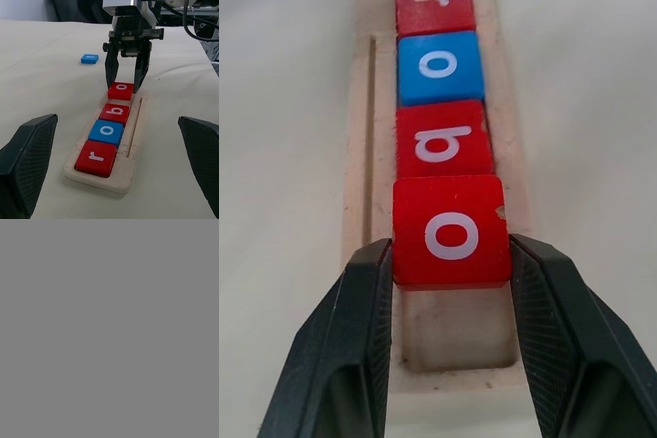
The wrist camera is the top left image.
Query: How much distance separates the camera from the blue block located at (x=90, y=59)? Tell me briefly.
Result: Looks like 0.344 m.
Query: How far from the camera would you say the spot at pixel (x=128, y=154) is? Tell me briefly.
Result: Roughly 0.162 m.
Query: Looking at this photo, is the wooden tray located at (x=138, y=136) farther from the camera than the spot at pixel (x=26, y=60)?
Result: No
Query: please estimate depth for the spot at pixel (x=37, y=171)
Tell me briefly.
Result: I'd estimate 0.071 m.
